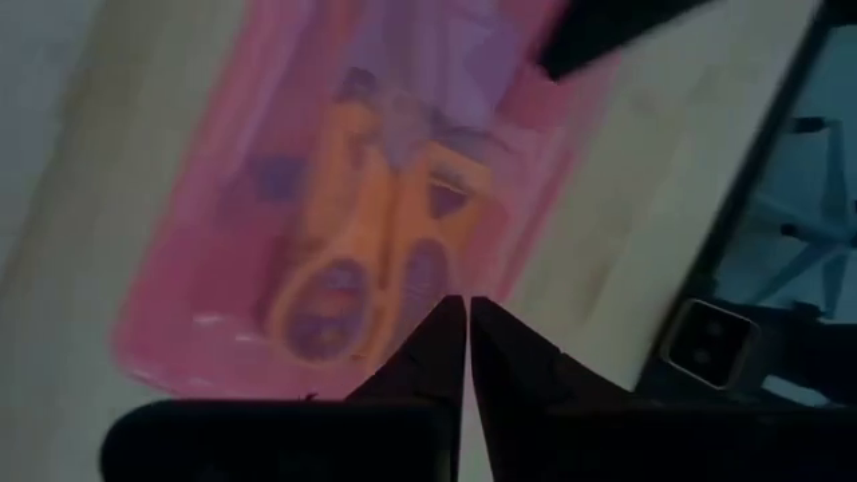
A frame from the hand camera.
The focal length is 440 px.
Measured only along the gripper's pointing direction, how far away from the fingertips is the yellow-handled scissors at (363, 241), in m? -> Something like 0.104 m.
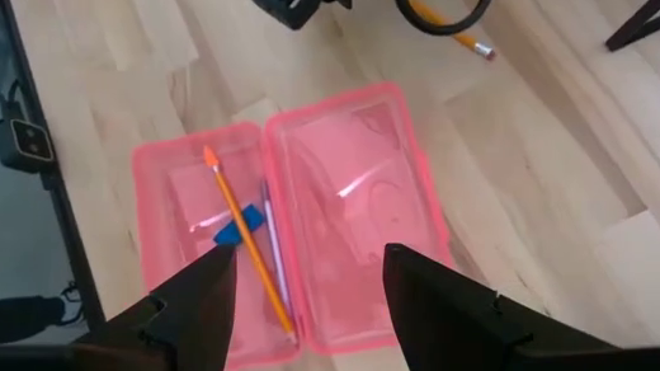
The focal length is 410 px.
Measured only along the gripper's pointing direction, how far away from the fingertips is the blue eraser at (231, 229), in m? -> Something like 0.248 m.
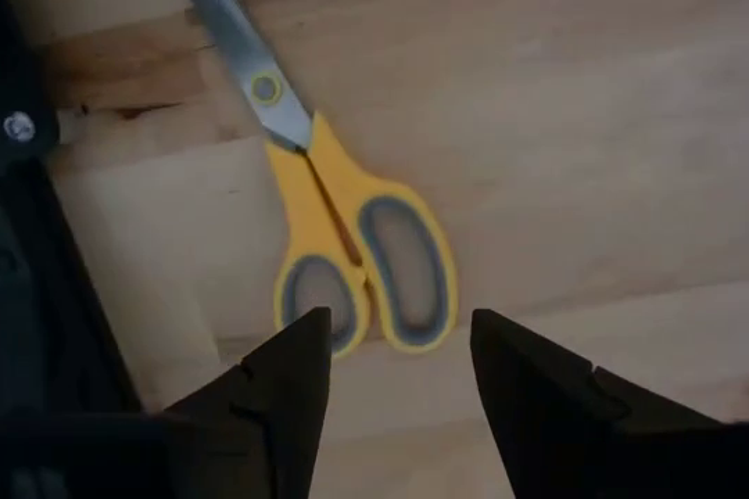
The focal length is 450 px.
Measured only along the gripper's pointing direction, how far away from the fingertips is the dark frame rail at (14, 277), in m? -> Something like 0.053 m.
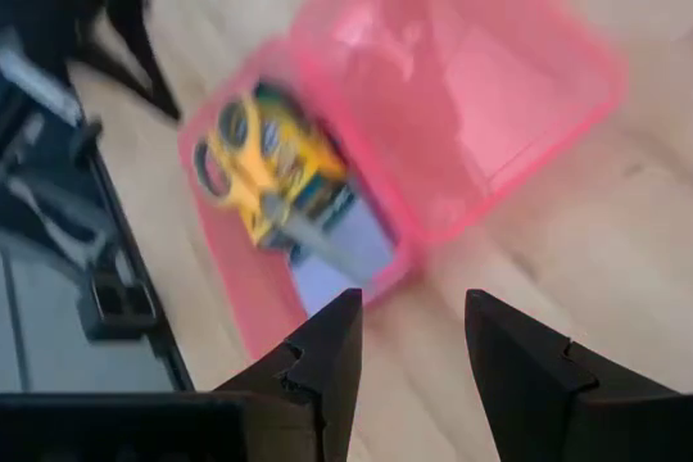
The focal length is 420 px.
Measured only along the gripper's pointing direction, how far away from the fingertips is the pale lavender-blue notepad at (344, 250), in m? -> Something like 0.153 m.
